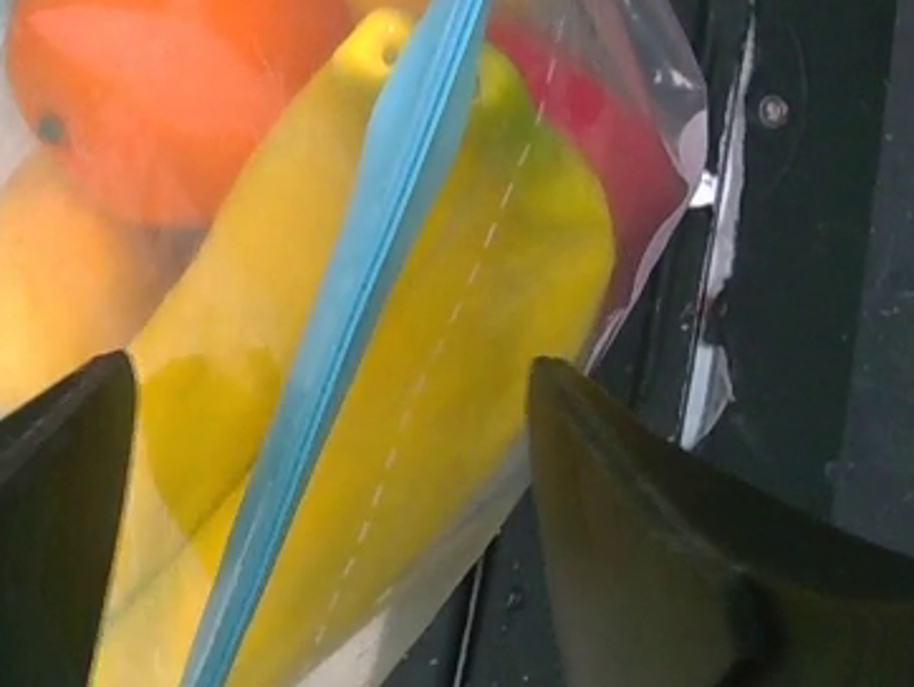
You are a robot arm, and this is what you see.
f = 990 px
1. To help a person at the camera spot the orange fruit at x=160, y=41, should I tell them it's left or right of the yellow banana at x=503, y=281?
Left.
2. If the orange fruit at x=160, y=41 tows the yellow banana behind it, which way is the pair heading in the image, right or left?
Left.
